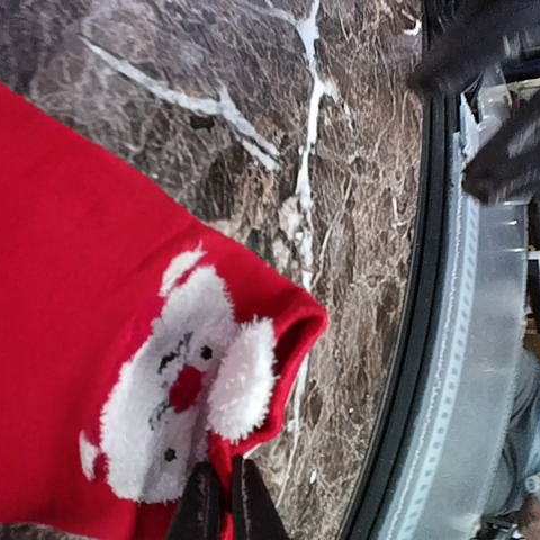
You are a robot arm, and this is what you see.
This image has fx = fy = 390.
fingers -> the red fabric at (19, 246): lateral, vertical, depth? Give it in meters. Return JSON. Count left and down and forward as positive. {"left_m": 0.041, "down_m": -0.060, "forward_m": 0.004}
